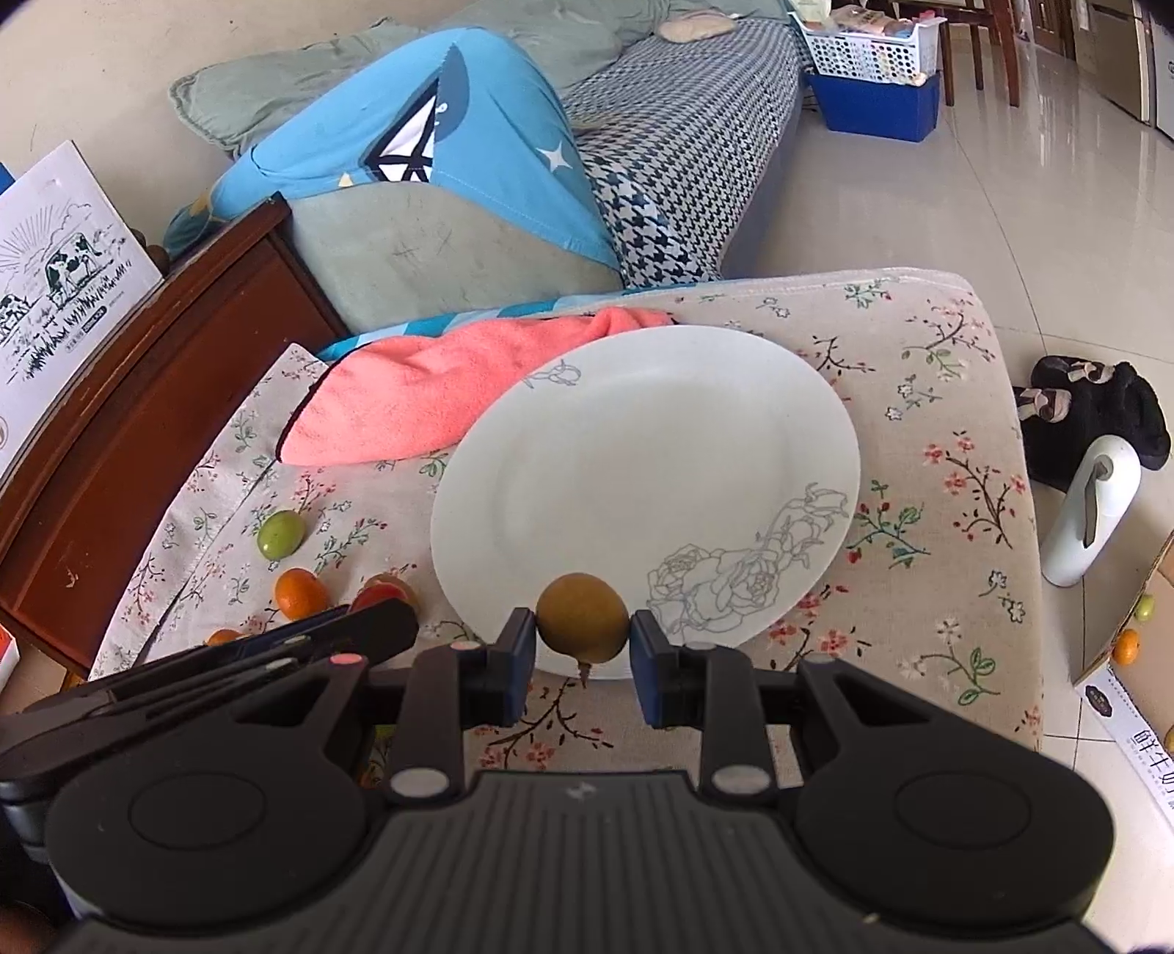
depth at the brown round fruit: 14 cm
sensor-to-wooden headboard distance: 36 cm
